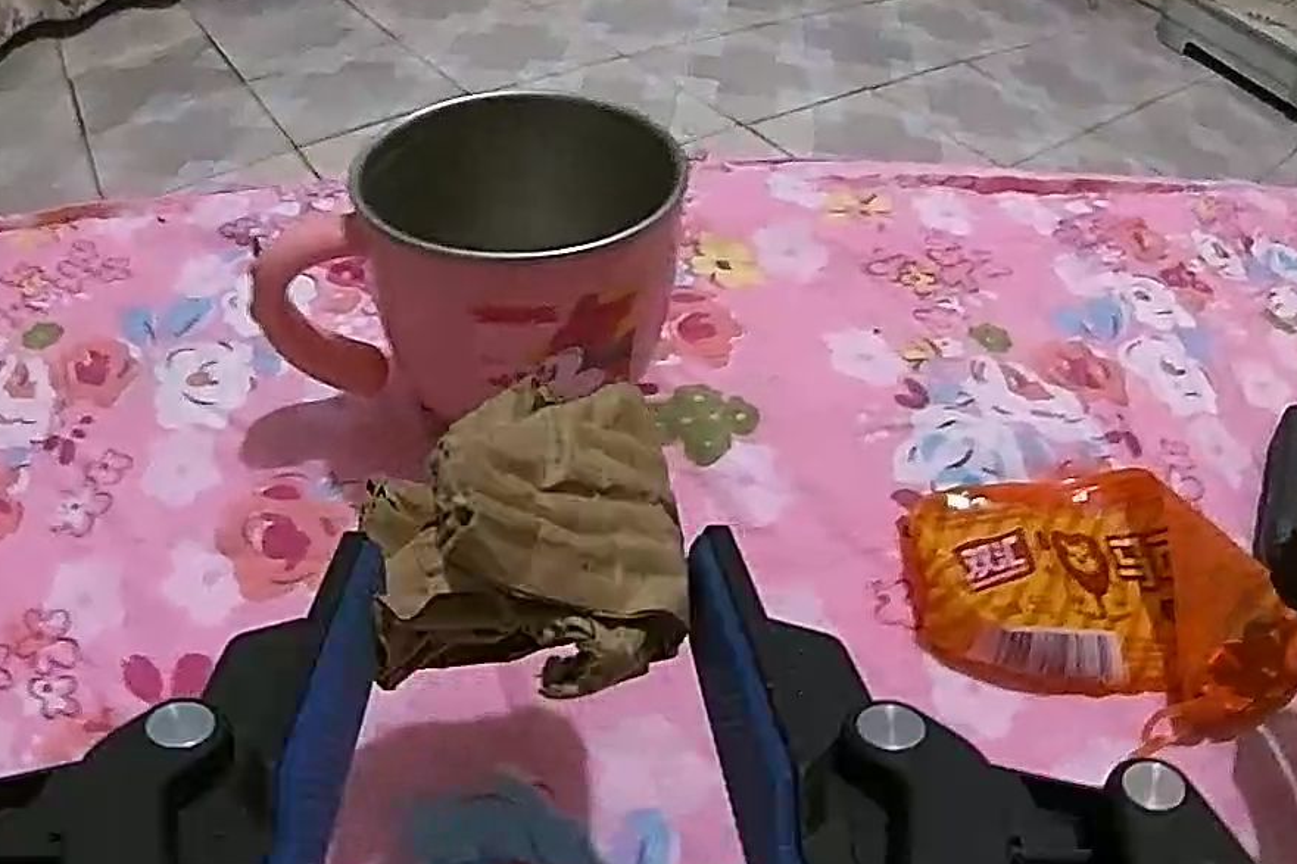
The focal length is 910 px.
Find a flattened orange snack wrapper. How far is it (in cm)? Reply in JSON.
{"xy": [1091, 585], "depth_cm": 18.4}
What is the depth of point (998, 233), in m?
0.302
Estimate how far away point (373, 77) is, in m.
1.521
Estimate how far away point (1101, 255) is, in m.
0.294
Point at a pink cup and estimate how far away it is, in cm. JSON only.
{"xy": [501, 265], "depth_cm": 18.5}
